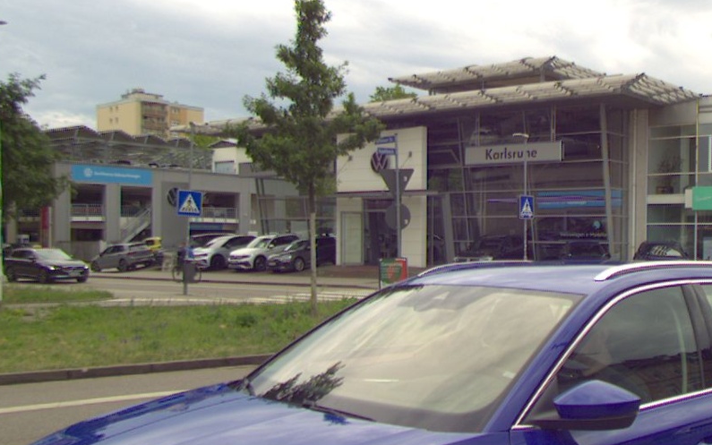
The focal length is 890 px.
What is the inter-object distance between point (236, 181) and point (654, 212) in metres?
50.5

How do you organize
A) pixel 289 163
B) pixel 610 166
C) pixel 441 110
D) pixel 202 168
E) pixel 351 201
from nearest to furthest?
pixel 289 163 → pixel 610 166 → pixel 441 110 → pixel 351 201 → pixel 202 168

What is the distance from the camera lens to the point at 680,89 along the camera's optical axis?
33.5m

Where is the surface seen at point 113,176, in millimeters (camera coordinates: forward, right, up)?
(72205, -18843, 3381)

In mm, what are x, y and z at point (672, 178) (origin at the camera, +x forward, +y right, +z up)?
(36110, 13215, 1773)

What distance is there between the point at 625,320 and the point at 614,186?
35.3 meters

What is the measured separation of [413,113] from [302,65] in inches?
905

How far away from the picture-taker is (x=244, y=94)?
59.0ft

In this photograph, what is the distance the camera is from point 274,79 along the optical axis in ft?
56.9

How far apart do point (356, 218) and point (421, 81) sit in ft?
36.7

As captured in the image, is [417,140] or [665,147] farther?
[417,140]

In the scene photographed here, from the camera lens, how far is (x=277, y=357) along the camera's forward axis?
12.4ft

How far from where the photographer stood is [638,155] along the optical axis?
120ft

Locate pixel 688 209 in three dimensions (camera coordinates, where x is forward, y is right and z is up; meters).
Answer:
(36.02, 13.90, 0.51)

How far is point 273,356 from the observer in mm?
3754

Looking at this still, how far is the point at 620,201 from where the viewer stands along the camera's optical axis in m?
37.0

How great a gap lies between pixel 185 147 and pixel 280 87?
209 feet

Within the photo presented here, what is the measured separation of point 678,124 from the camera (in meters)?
36.7

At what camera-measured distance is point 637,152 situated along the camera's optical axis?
120 feet

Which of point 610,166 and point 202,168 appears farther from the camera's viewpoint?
point 202,168

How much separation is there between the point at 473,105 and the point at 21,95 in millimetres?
18628

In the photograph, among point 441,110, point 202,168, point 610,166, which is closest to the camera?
point 610,166
